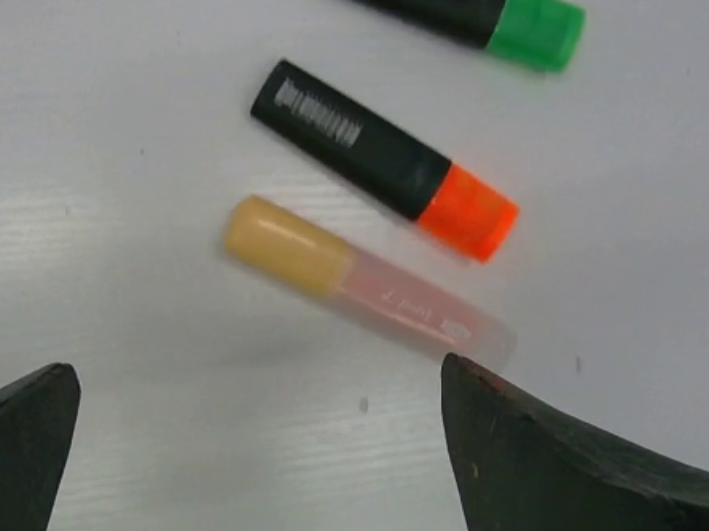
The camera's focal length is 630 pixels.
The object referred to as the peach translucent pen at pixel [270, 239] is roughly 121 millimetres long.
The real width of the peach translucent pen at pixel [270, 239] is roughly 22 millimetres.
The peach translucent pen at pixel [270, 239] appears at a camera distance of 221 millimetres.
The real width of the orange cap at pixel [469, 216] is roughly 31 millimetres.
